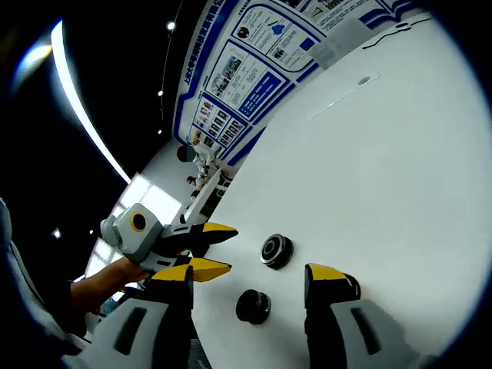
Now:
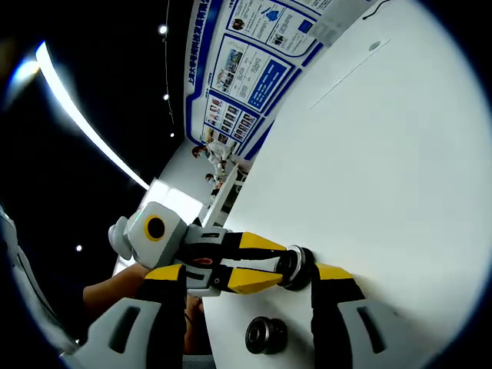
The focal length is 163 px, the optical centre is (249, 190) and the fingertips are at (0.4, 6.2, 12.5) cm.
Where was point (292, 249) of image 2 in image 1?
[276, 236]
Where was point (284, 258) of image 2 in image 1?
[269, 244]
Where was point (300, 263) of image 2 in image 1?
[281, 247]
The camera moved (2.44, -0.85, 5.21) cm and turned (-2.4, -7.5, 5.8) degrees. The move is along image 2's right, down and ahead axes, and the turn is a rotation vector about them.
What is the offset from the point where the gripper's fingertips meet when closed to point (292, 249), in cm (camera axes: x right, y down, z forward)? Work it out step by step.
Same point in image 1: (276, 236)
Lens distortion: small
With the camera's turn undone = (276, 236) rotated by (2.4, 7.5, -5.8) degrees = (302, 226)
Parallax in y = 226 - 249 = -23 px
Pixels from centre = 226 - 190 = 36 px
Depth = (focal length * move down - pixels from centre * move ahead) / parallax = (163 * (-0.85) - 36 * 5.21) / (-23) = (-138.55 - 187.56) / (-23) = -326.11 / (-23) = 14.2 cm
Right of the camera ≈ 4.1 cm
Down from the camera ≈ 5.6 cm
Offset = (right, down, depth) - fingertips = (4.1, 5.6, 14.2) - (0.4, 6.2, 12.5) = (3.7, -0.6, 1.7) cm
If I closed now, would that point be between the fingertips? no
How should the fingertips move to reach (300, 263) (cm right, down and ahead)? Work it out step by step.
Same point in image 1: (281, 247)
Lens distortion: too large to triangulate
Estimated depth ≈ 12.1 cm
Right of the camera ≈ 4.3 cm
Down from the camera ≈ 6.1 cm
Offset = (right, down, depth) - fingertips = (4.3, 6.1, 12.1) - (0.4, 6.2, 12.5) = (3.9, -0.1, -0.4) cm
If I closed now, would that point be between the fingertips? maybe
